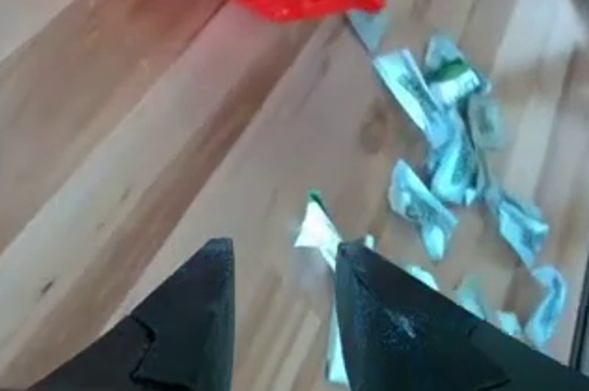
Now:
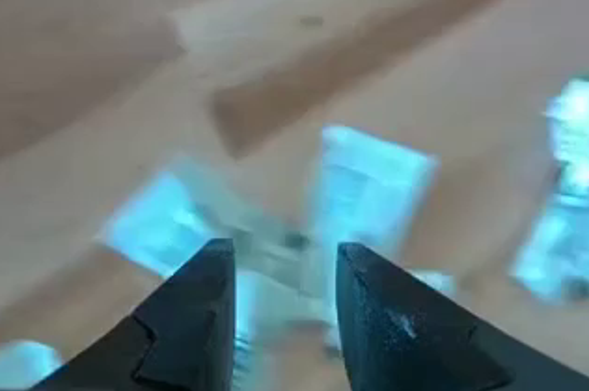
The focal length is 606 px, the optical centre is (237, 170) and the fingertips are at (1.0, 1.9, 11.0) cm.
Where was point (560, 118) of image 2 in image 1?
[306, 244]
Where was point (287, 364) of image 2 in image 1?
out of view
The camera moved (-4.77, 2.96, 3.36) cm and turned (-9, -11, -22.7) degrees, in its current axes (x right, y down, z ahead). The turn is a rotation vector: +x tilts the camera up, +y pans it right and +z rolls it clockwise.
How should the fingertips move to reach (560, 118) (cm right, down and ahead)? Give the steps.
In image 1: (306, 244)
Lens distortion: small
With the camera's turn undone = (306, 244) rotated by (9, 11, 22.7) degrees = (407, 196)
Parallax in x = 407 - 560 = -153 px
Pixels from centre = 407 - 237 = 170 px
Depth = (focal length × move right - pixels from centre × move ahead) / parallax = (606 × (-4.77) - 170 × 3.36) / (-153) = (-2890.62 - 571.2) / (-153) = -3461.82 / (-153) = 22.6 cm
Right of the camera = (x - centre x) × depth / focal length = (560 - 237) × 22.6 / 606 = 12.0 cm
Down from the camera = (y - centre y) × depth / focal length = (118 - 170) × 22.6 / 606 = -1.9 cm
From the fingertips = (right, down, depth) - fingertips = (12.0, -1.9, 22.6) - (1.0, 1.9, 11.0) = (11.0, -3.8, 11.6) cm
Between the fingers? no
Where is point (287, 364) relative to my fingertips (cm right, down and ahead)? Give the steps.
In image 1: out of view, so can't triangulate
Depth ≈ 19.4 cm
Right of the camera = (x - centre x) × depth / focal length = (287 - 237) × 19.4 / 606 = 1.6 cm
Down from the camera = (y - centre y) × depth / focal length = (364 - 170) × 19.4 / 606 = 6.2 cm
From the fingertips = (right, down, depth) - fingertips = (1.6, 6.2, 19.4) - (1.0, 1.9, 11.0) = (0.6, 4.3, 8.4) cm
Between the fingers? no
